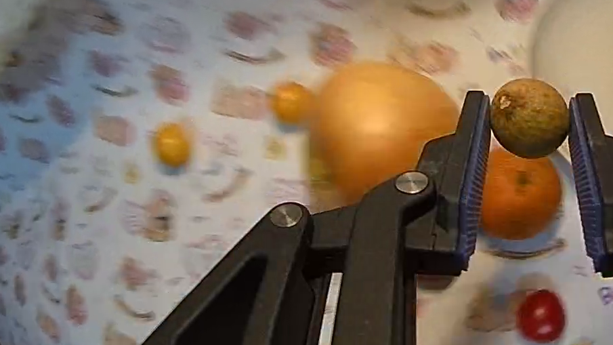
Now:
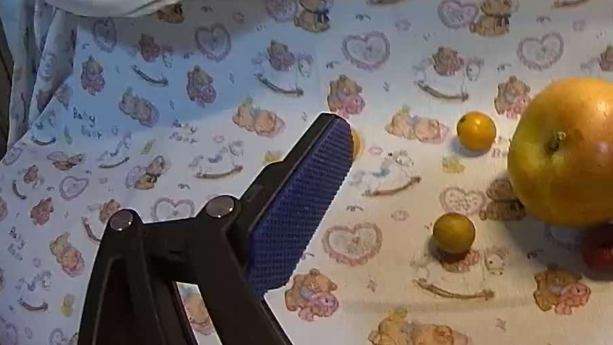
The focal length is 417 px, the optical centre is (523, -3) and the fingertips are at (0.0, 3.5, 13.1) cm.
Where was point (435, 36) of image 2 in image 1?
[215, 3]
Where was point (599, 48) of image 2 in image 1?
out of view
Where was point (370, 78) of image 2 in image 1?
[179, 60]
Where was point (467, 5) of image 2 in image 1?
out of view
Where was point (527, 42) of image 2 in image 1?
out of view
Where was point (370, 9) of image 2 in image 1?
out of view
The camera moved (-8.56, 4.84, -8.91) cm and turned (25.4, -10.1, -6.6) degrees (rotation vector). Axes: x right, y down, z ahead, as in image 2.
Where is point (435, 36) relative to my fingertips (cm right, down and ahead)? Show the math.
Match in image 1: (215, 3)
Lens distortion: too large to triangulate
Depth: about 29.9 cm
Right of the camera = (x - centre x) * depth / focal length = (435 - 523) * 29.9 / 417 = -6.3 cm
Down from the camera = (y - centre y) * depth / focal length = (36 - (-3)) * 29.9 / 417 = 2.8 cm
Offset = (right, down, depth) - fingertips = (-6.3, 2.8, 29.9) - (0.0, 3.5, 13.1) = (-6.3, -0.7, 16.8) cm
Is that point where the fingertips would close? no
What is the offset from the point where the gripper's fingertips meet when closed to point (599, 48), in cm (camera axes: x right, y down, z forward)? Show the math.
Match in image 1: out of view, so can't triangulate
Depth: about 32.9 cm
Right of the camera = (x - centre x) * depth / focal length = (599 - 523) * 32.9 / 417 = 6.0 cm
Down from the camera = (y - centre y) * depth / focal length = (48 - (-3)) * 32.9 / 417 = 4.0 cm
Offset = (right, down, depth) - fingertips = (6.0, 4.0, 32.9) - (0.0, 3.5, 13.1) = (6.0, 0.5, 19.8) cm
Is that point where the fingertips would close? no
